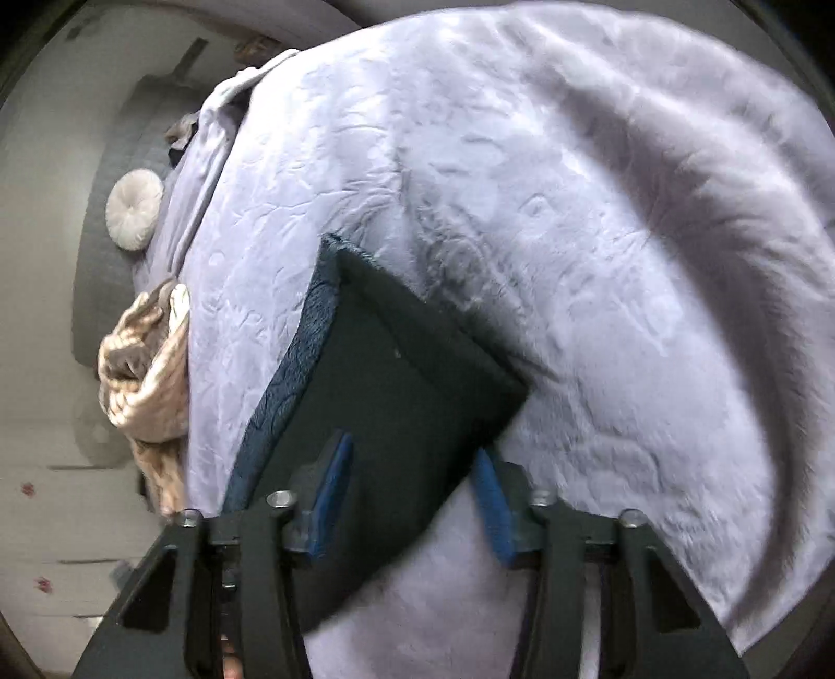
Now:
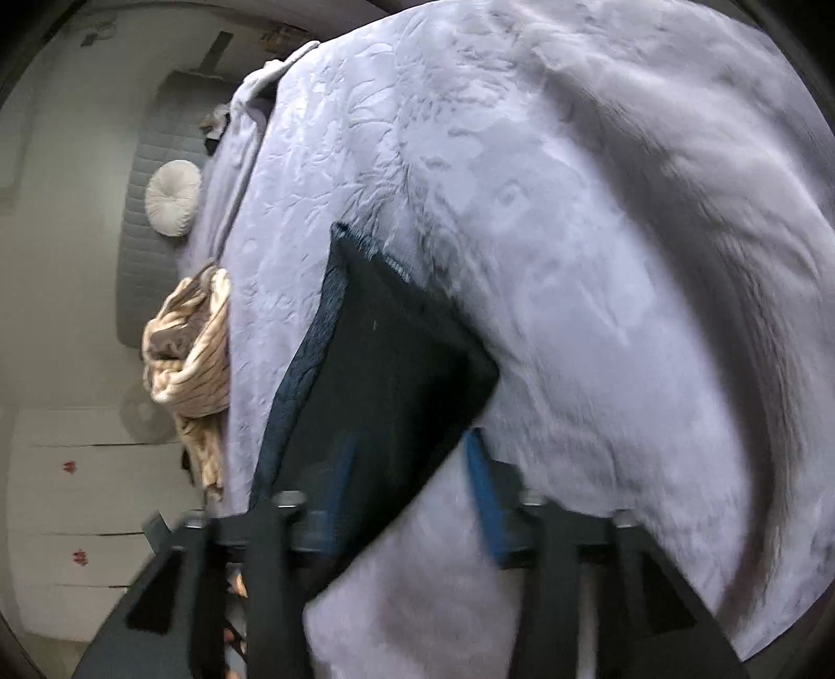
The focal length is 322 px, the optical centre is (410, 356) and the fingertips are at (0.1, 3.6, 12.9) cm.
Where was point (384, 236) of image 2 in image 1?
[375, 246]
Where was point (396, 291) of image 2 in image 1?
[399, 306]
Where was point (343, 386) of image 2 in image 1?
[334, 413]
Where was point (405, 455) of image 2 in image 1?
[410, 481]
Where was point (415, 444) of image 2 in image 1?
[422, 471]
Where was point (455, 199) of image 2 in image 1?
[476, 208]
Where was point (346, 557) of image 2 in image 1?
[342, 593]
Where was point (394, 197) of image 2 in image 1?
[389, 205]
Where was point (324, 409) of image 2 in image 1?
[309, 438]
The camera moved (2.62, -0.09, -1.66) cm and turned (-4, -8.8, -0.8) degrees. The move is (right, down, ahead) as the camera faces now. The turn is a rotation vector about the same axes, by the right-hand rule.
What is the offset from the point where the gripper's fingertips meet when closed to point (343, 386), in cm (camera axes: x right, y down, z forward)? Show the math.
Match in image 1: (334, 413)
Lens distortion: small
Corrected for the turn = (334, 413) rotated by (4, 8.8, 0.8) degrees = (385, 388)
Parallax in x = 385 - 343 = 42 px
Pixels from centre = 385 - 410 = -25 px
Depth = (focal length * move right - pixels from centre * move ahead) / parallax = (322 * 2.62 - (-25) * (-1.66)) / 42 = (843.64 - 41.5) / 42 = 802.14 / 42 = 19.1 cm
Right of the camera = (x - centre x) * depth / focal length = (343 - 410) * 19.1 / 322 = -4.0 cm
Down from the camera = (y - centre y) * depth / focal length = (386 - 356) * 19.1 / 322 = 1.8 cm
Offset = (right, down, depth) - fingertips = (-4.0, 1.8, 19.1) - (0.1, 3.6, 12.9) = (-4.1, -1.8, 6.2) cm
Is that point where the fingertips would close? no
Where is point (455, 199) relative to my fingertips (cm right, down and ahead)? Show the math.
Match in image 1: (476, 208)
Lens distortion: small
Corrected for the turn = (476, 208) rotated by (4, 8.8, 0.8) degrees = (536, 173)
Parallax in x = 536 - 455 = 81 px
Pixels from centre = 536 - 410 = 126 px
Depth = (focal length * move right - pixels from centre * move ahead) / parallax = (322 * 2.62 - 126 * (-1.66)) / 81 = (843.64 - (-209.16)) / 81 = 1052.8 / 81 = 13.0 cm
Right of the camera: about 2.0 cm
Down from the camera: about -7.0 cm
Offset = (right, down, depth) - fingertips = (2.0, -7.0, 13.0) - (0.1, 3.6, 12.9) = (1.9, -10.6, 0.1) cm
Is that point where the fingertips would close? no
